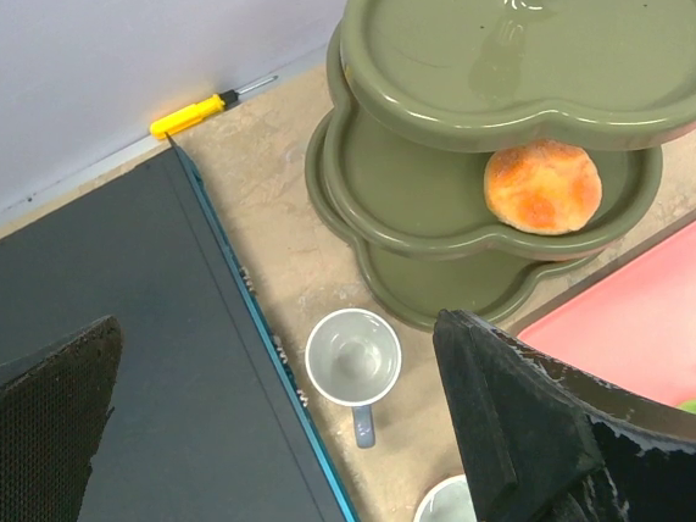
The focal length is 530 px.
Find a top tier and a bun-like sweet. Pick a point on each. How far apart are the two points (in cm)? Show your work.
Top tier: pixel (573, 40), depth ≈ 24.5 cm
Bun-like sweet: pixel (544, 189), depth ≈ 30.5 cm
Offset in the image plane ≈ 6.6 cm
Depth offset = 30.5 - 24.5 = 6.0 cm
Straight-line distance = sqrt(offset in the image plane^2 + depth offset^2) = sqrt(6.6^2 + 6.0^2) = 8.9 cm
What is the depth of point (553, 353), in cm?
43.6
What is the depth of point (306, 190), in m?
0.504
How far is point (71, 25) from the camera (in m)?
0.424
